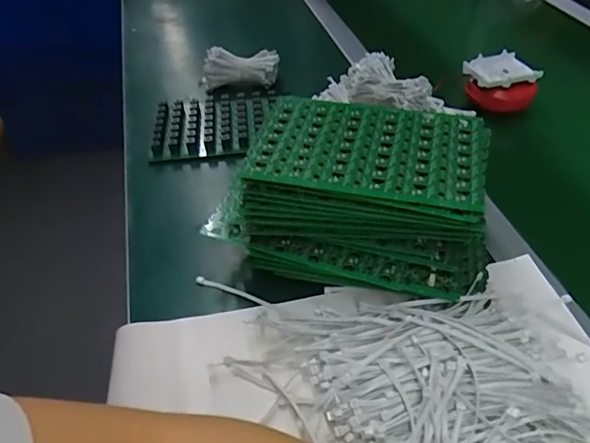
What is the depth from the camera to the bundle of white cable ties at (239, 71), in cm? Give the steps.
Edges: (202, 68), (277, 72)
Real size across the line of sight ≈ 10.4 cm
Apparent size = √((277 − 202)² + (72 − 68)²) = 75 px
Focal length ≈ 490 px
Depth = focal length × real size / apparent size = 490 × 10.4 / 75 = 67.9 cm
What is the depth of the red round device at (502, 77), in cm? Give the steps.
Edges: (462, 72), (543, 72)
Real size across the line of sight ≈ 10.8 cm
Apparent size = 543 − 462 = 81 px
Depth = focal length × real size / apparent size = 490 × 10.8 / 81 = 65.3 cm
